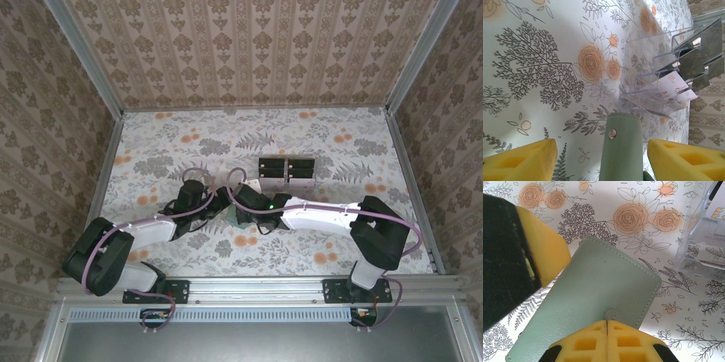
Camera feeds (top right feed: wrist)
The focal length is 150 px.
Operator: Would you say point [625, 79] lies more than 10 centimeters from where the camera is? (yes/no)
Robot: Yes.
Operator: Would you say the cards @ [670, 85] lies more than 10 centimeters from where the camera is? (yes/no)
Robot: Yes.
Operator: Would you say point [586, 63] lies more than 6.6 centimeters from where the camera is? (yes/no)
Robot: Yes.
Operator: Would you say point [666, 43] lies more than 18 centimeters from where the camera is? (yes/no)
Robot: Yes.
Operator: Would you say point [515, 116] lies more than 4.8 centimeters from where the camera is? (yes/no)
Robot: Yes.
